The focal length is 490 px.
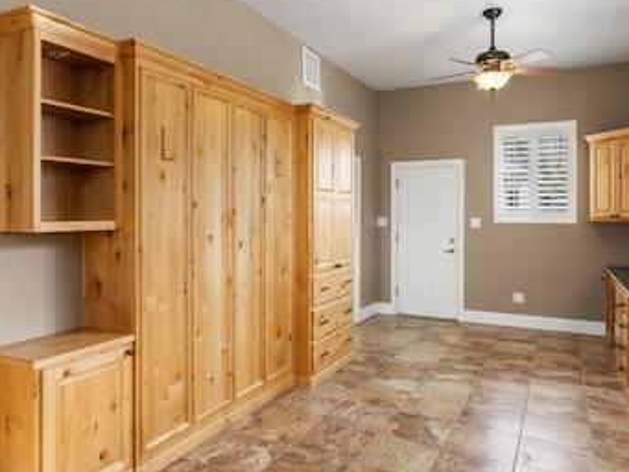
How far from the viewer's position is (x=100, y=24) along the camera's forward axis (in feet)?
9.19

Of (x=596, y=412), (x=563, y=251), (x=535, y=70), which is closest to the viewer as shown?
(x=596, y=412)

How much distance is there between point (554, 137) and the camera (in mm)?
5894

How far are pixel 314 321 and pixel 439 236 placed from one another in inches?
120

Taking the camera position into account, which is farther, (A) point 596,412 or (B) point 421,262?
(B) point 421,262

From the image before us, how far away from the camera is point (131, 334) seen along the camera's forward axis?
2617 mm

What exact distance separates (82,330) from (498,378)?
11.0ft

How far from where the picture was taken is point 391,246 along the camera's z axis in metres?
6.90

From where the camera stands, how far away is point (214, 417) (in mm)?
3226

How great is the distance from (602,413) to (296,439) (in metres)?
2.19

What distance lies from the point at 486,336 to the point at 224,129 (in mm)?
4043

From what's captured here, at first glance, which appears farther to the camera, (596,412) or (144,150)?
(596,412)

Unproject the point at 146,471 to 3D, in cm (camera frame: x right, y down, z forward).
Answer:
(-90, 126, 268)

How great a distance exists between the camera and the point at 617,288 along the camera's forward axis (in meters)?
4.75

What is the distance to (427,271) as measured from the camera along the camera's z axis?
6697mm

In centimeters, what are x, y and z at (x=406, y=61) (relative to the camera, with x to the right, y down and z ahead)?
(107, -203, 557)

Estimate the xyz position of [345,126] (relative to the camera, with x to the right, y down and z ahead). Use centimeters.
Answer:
(31, -106, 465)

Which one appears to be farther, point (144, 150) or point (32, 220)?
point (144, 150)

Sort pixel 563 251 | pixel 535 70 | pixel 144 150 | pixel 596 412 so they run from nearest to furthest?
pixel 144 150 → pixel 596 412 → pixel 535 70 → pixel 563 251

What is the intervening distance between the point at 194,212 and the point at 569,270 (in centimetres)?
477

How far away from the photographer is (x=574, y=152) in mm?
5789

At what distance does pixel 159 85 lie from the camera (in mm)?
2725

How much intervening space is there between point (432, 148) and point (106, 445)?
17.5 ft
